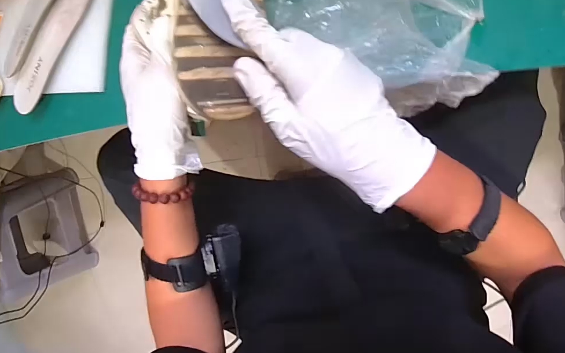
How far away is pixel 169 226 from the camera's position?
30.6 cm

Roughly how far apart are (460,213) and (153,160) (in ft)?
0.83

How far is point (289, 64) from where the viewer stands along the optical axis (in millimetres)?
215

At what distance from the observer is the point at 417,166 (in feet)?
0.75

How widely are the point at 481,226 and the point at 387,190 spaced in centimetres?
9.0

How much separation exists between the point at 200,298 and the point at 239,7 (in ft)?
0.89

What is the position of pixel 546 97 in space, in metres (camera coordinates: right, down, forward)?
(0.875, -0.248, 0.926)

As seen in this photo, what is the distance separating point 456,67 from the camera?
0.973 ft

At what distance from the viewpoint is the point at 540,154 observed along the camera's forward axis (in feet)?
3.31

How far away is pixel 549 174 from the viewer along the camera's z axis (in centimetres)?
100.0

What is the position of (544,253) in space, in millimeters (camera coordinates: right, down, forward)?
(237, 82, 259)

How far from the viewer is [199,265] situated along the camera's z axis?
0.34 metres

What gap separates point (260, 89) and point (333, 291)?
0.29 metres

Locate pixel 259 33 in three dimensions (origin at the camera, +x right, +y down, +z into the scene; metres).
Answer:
(-0.018, -0.094, 0.223)

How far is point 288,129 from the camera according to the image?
23.2cm

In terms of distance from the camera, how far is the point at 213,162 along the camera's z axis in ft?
3.53
